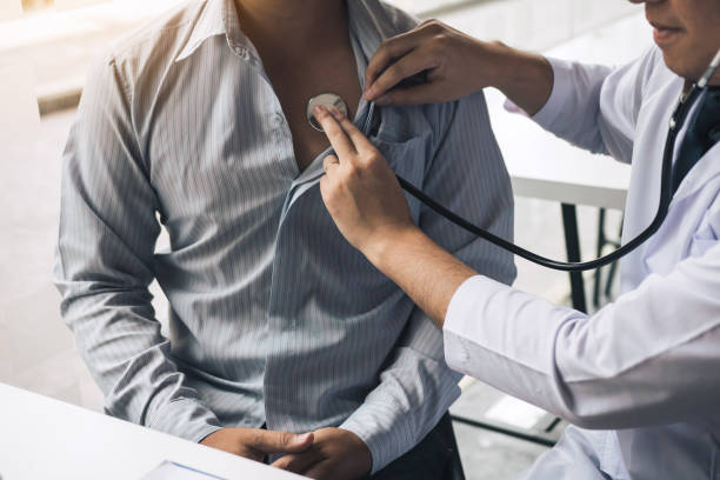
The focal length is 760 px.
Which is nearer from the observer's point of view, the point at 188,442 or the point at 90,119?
the point at 188,442

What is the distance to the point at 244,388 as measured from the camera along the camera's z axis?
3.76 ft

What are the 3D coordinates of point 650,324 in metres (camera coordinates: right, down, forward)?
(0.31, 0.09, 0.82)

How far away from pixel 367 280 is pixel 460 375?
0.21 meters

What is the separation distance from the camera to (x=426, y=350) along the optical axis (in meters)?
1.15

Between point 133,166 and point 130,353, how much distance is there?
0.27 m

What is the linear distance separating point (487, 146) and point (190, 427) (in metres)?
0.60

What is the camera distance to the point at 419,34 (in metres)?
1.12

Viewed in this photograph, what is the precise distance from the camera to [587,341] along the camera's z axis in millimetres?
855

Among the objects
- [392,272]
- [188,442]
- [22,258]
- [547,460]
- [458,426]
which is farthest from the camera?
[458,426]

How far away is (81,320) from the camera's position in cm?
110

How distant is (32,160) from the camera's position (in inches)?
56.6

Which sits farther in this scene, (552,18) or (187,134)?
(552,18)

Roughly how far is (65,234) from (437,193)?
1.81ft

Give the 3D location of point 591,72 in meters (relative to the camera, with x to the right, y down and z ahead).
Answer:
(0.44, -0.32, 1.44)

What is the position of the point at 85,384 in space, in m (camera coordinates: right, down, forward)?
(-0.63, 0.33, 1.75)

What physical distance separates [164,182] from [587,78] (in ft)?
2.66

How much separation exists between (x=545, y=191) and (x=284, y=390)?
0.92m

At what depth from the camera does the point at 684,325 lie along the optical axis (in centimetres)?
80

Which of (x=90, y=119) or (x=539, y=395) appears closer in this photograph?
(x=539, y=395)

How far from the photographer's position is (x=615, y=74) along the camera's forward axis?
138 cm

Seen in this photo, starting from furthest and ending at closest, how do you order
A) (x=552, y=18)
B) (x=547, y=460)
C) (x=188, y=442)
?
(x=552, y=18)
(x=547, y=460)
(x=188, y=442)

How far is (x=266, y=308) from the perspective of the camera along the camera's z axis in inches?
44.3
